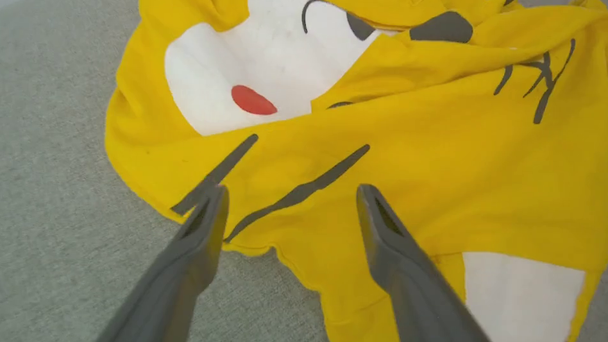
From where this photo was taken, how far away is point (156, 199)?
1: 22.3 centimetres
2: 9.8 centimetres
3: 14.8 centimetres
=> 3: 14.8 centimetres
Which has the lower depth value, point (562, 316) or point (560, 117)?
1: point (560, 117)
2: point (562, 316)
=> 2: point (562, 316)
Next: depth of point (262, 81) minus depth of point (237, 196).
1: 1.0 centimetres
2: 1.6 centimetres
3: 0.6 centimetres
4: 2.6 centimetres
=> 4: 2.6 centimetres
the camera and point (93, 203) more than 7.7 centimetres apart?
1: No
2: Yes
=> 2: Yes
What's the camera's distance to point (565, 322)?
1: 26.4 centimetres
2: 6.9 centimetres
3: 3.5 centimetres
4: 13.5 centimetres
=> 4: 13.5 centimetres
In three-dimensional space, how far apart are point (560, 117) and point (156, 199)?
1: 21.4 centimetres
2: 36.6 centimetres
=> 1: 21.4 centimetres
